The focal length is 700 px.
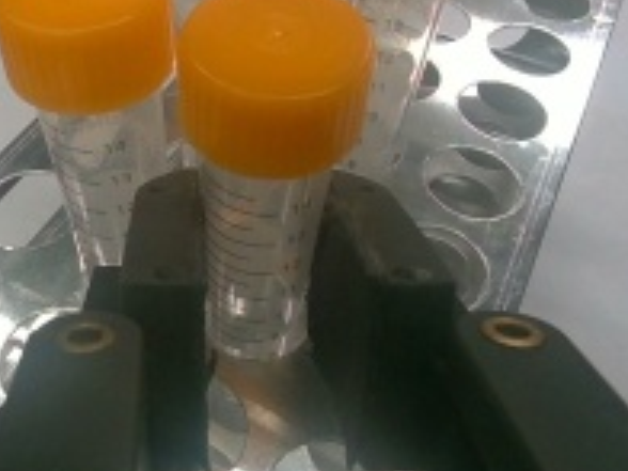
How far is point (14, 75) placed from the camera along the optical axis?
7.8cm

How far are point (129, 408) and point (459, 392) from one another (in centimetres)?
3.4

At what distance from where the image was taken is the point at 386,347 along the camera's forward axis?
0.079 metres

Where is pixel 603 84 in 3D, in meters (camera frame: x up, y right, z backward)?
(0.058, 0.109, -0.285)

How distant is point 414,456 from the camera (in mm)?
85

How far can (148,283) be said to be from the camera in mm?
73

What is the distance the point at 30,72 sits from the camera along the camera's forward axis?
0.076 metres

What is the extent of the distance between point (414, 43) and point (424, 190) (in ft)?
0.098

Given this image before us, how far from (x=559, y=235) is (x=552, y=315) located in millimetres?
32

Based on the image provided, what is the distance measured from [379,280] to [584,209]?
0.187 metres

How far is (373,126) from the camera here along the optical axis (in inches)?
5.30

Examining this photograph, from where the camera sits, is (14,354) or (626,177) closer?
(14,354)

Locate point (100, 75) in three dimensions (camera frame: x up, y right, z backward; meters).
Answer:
(0.016, -0.022, -0.069)

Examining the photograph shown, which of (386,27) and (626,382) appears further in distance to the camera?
(626,382)

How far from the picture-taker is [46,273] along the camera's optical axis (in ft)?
0.379

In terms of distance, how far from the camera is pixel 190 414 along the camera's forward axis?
77mm

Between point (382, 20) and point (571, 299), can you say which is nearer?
point (382, 20)

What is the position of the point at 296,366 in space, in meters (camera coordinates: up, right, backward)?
(-0.018, -0.003, -0.098)

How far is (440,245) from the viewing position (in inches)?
5.17

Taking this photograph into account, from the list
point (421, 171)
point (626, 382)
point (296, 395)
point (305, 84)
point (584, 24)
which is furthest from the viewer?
point (626, 382)

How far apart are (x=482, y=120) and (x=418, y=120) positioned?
0.046 ft

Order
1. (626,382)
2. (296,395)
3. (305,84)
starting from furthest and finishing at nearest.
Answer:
(626,382) > (296,395) > (305,84)

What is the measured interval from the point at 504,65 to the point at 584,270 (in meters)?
0.091
